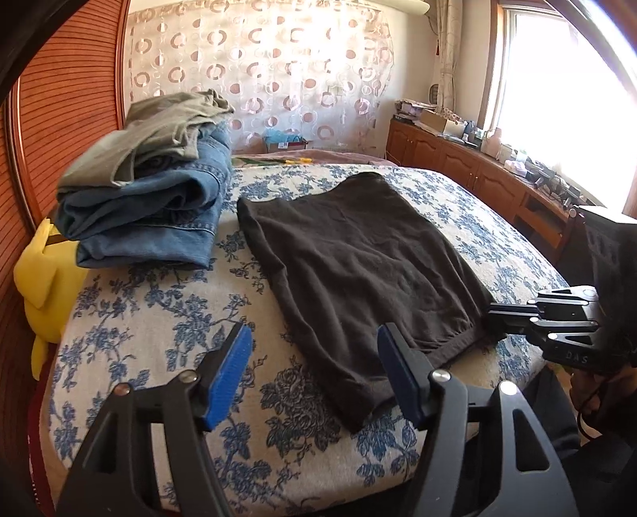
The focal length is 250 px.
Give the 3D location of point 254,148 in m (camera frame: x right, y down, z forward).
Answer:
(-0.530, -0.992, 1.882)

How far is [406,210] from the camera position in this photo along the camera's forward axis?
287mm

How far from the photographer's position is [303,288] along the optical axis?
196mm

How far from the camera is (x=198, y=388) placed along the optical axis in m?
0.067

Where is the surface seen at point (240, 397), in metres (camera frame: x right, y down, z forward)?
(-0.048, 0.085, 0.133)

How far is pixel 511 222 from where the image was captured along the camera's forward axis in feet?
3.516

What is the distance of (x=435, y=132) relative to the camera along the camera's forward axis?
152.7cm

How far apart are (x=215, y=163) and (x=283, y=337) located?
158 millimetres

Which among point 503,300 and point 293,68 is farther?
point 293,68

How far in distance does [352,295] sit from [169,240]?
0.544ft

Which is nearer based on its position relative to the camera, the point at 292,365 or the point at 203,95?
the point at 292,365

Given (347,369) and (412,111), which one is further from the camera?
(412,111)

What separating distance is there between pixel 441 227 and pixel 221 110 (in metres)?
0.334

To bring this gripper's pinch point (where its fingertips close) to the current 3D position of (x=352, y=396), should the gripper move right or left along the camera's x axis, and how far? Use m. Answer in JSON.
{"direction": "right", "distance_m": 0.021}

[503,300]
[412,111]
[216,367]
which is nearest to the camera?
[216,367]

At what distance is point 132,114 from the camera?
215 mm

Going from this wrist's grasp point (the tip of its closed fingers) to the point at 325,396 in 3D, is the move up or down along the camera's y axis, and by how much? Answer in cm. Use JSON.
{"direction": "down", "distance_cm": 5.0}

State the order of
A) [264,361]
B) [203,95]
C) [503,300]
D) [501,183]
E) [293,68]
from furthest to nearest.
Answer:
1. [293,68]
2. [501,183]
3. [203,95]
4. [503,300]
5. [264,361]

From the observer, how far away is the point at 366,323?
6.78 inches

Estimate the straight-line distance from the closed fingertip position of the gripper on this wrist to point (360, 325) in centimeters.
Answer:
5.1

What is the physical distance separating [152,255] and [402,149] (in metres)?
2.274

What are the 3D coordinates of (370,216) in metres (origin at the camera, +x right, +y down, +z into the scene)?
(0.066, -0.058, 0.293)

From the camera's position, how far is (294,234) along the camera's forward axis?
23.9cm

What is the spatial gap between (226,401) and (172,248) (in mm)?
159

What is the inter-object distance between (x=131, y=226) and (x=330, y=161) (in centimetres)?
128.8

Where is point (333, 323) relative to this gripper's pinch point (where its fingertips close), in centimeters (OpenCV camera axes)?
(1.2, 0.7, 3.9)

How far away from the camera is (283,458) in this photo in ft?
0.349
